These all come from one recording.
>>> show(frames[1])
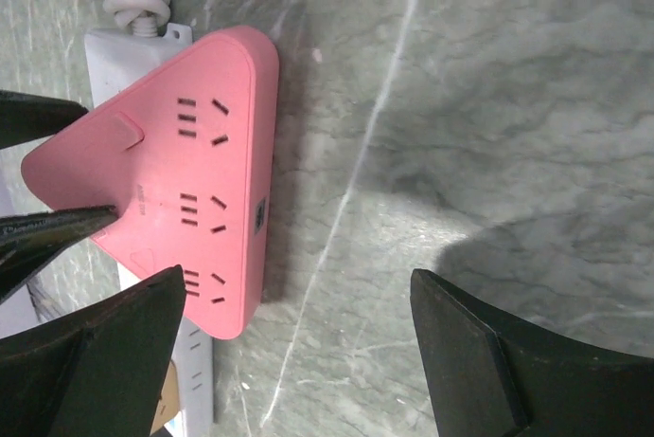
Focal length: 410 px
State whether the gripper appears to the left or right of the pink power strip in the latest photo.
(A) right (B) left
A
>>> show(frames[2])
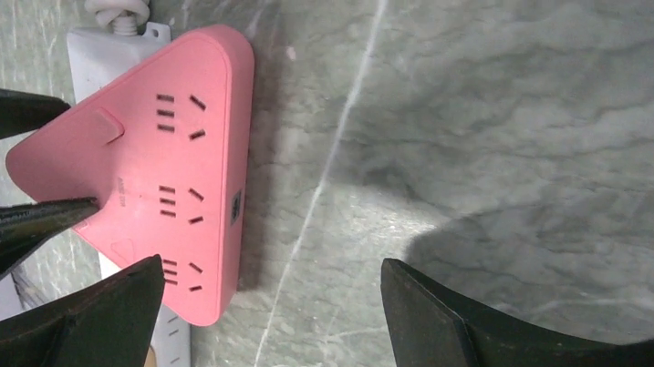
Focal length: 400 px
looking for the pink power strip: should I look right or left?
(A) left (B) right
A
